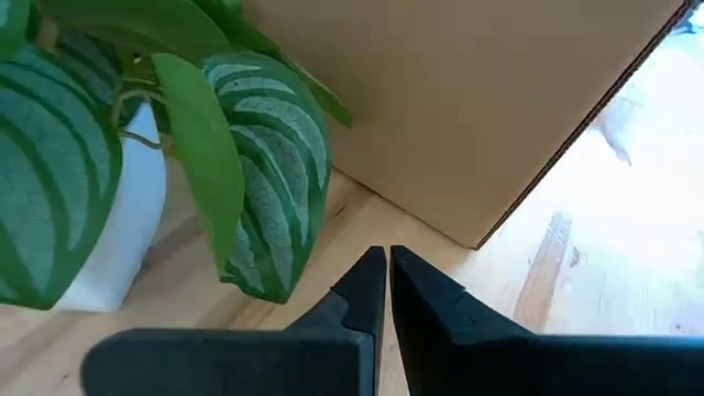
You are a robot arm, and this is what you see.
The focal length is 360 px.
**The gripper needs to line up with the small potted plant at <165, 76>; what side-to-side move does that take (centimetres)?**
5.7 centimetres to the left

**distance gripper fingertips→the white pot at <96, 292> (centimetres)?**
roughly 11.0 centimetres

